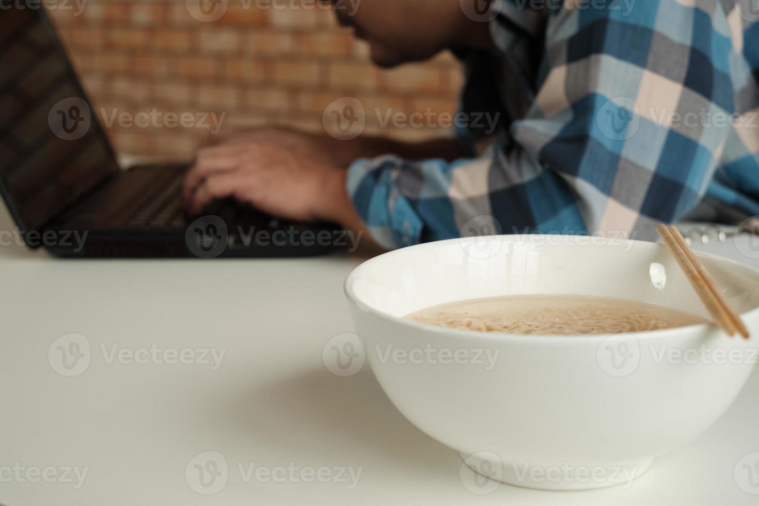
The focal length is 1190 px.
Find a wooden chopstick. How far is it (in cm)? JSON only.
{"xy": [702, 282], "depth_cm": 55.9}
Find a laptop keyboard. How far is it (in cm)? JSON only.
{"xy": [159, 208], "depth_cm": 107.9}
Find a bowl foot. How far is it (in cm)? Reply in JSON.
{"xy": [555, 473], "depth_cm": 55.4}
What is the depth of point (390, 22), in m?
1.17
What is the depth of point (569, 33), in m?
0.90
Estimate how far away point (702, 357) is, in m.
0.52
